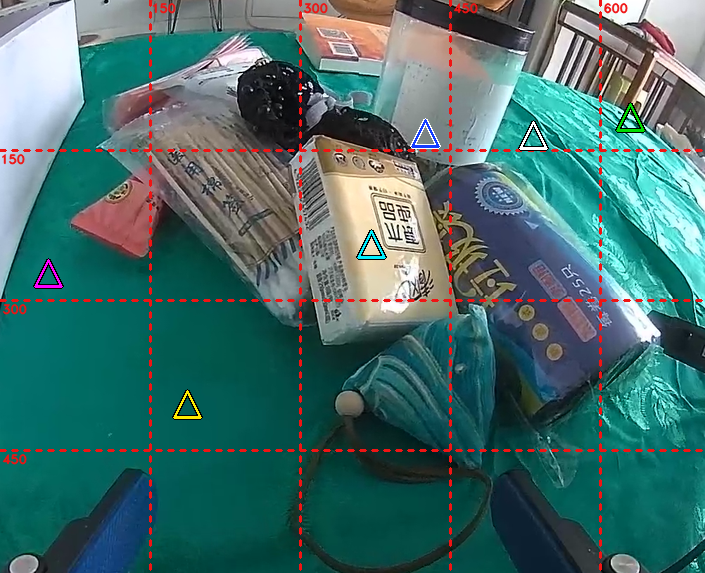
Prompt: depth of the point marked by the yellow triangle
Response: ~147 mm

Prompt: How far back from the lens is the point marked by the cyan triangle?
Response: ~154 mm

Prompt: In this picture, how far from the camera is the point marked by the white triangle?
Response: ~414 mm

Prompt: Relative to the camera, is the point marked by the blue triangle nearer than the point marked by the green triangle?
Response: Yes

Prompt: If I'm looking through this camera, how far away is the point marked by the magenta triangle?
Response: ~175 mm

